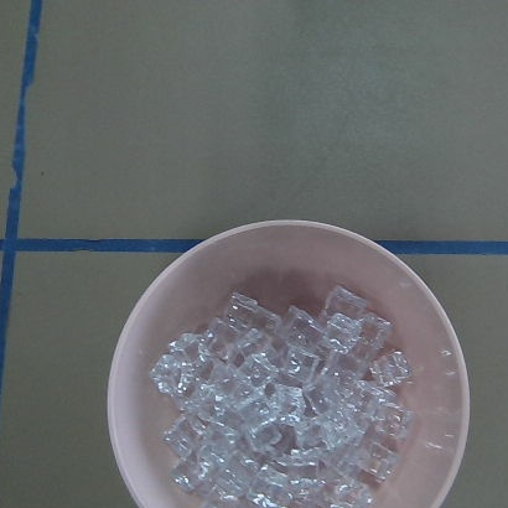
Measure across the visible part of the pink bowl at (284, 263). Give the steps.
True size ≈ 20.2 cm
Edges: (108, 404), (468, 404)
Size in the image = 468 - 108 = 360 px
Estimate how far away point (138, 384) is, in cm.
35.3
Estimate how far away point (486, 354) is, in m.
0.41
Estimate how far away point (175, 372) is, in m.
0.37
